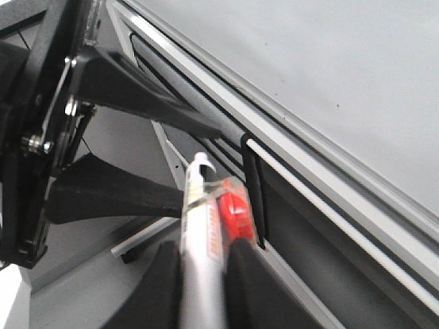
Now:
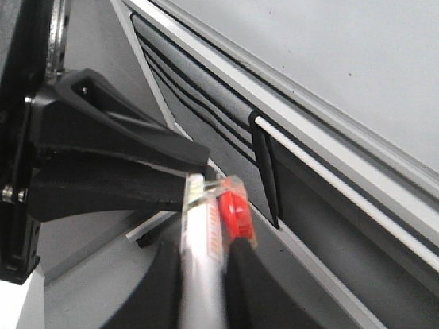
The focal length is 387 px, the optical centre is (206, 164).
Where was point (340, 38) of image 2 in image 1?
[329, 72]
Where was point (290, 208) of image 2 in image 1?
[277, 230]
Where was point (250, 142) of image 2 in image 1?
[241, 163]
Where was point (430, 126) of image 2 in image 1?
[408, 157]
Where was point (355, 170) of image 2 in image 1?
[339, 194]
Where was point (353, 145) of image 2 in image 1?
[338, 170]
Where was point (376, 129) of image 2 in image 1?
[359, 157]
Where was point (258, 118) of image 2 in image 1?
[249, 141]
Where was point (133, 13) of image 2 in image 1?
[133, 33]
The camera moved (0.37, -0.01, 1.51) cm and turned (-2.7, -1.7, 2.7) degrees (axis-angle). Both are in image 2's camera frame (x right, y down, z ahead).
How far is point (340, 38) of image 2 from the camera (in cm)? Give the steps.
Match in image 1: (329, 72)
Lens distortion: small
Without the rotation = (329, 72) rotated by (2.7, 1.7, -2.7) degrees = (338, 45)
Parallax in y = 45 − 38 = 7 px, too small to triangulate
Depth ≈ 27.0 cm
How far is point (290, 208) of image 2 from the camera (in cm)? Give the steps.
Match in image 1: (277, 230)
Lens distortion: small
Without the rotation = (277, 230) rotated by (2.7, 1.7, -2.7) degrees = (291, 208)
Parallax in x = 291 − 290 = 1 px, too small to triangulate
Depth ≈ 61.9 cm
